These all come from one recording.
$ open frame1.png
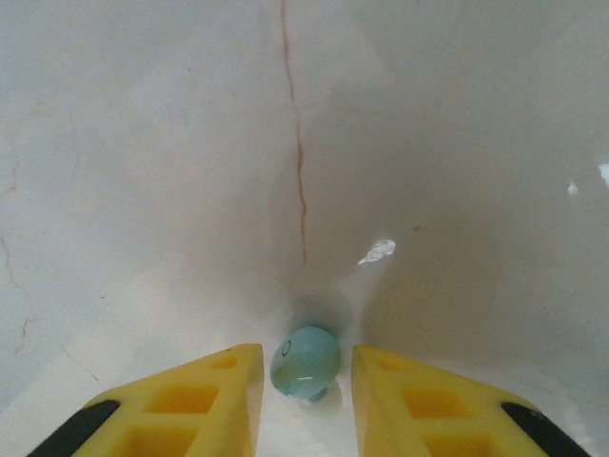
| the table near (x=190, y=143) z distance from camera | 7.9 centimeters |
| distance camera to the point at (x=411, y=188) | 7.0 centimeters |
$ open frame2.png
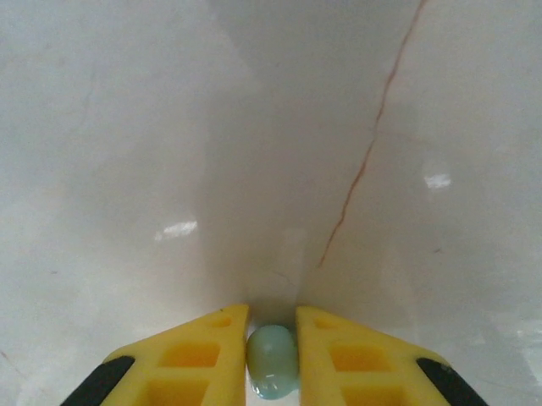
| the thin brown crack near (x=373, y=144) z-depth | 6.4 centimeters |
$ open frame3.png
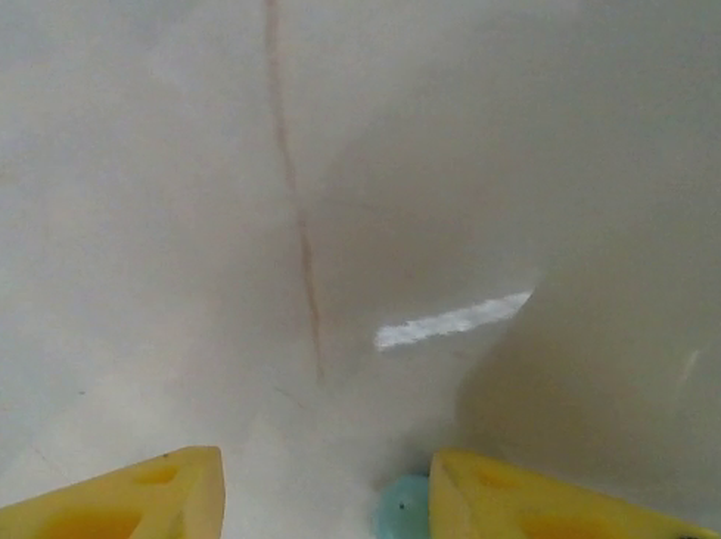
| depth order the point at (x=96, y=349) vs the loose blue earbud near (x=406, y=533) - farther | The point at (x=96, y=349) |
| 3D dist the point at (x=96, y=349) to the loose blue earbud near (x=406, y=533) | 7.7 centimeters |
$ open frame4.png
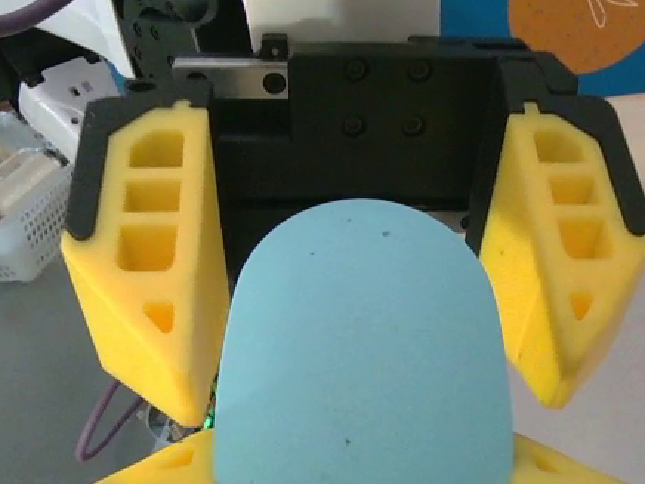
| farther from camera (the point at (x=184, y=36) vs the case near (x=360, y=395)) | The point at (x=184, y=36) |
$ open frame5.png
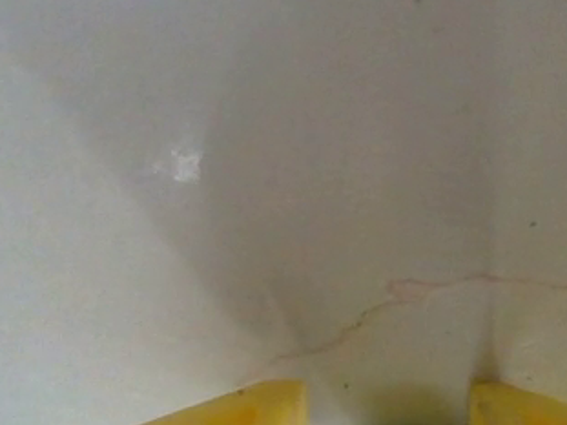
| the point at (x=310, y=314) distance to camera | 8.7 centimeters |
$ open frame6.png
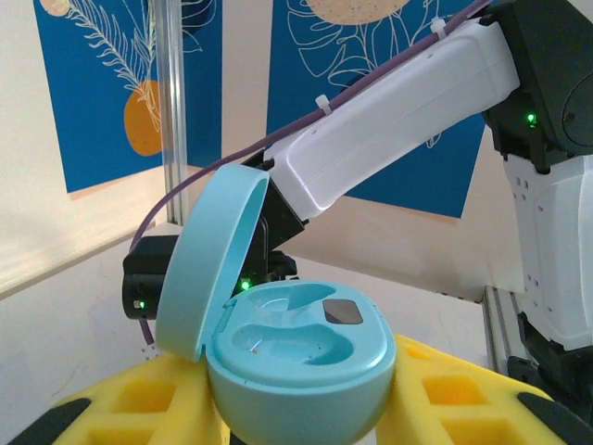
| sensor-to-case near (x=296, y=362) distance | 7.5 centimeters |
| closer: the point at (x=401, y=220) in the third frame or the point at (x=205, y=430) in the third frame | The point at (x=401, y=220) in the third frame |
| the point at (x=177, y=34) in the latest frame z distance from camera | 77.6 centimeters |
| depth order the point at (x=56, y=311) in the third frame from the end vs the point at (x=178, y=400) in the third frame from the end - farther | The point at (x=56, y=311) in the third frame from the end |
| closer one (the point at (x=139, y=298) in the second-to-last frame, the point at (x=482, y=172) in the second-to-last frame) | The point at (x=482, y=172) in the second-to-last frame |
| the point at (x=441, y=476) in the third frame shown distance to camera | 8.7 centimeters |
